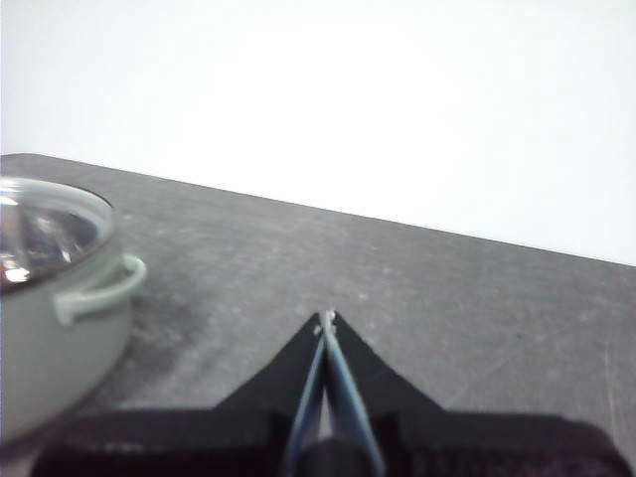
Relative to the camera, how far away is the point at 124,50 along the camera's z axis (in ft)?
2.708

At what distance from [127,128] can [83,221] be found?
1.818ft

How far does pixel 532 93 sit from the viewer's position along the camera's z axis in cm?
66.6

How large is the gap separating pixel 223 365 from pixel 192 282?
0.160 meters

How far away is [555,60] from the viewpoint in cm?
64.0

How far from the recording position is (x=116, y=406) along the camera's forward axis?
1.224 ft

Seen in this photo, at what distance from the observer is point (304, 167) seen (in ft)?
2.693

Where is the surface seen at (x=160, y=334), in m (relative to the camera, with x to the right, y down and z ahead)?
(-0.171, 0.101, 0.464)

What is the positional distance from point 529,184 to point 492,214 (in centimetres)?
7.4

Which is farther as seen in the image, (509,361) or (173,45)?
(173,45)

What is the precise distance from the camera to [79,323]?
32.2cm

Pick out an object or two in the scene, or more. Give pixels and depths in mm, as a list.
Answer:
- pot (50, 308): 300 mm

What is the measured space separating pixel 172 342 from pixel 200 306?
0.068 meters

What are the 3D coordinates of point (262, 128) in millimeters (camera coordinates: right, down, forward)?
(-115, -197, 814)

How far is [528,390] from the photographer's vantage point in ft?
1.434

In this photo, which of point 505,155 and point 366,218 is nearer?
point 505,155

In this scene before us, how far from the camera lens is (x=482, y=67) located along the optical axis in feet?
2.204
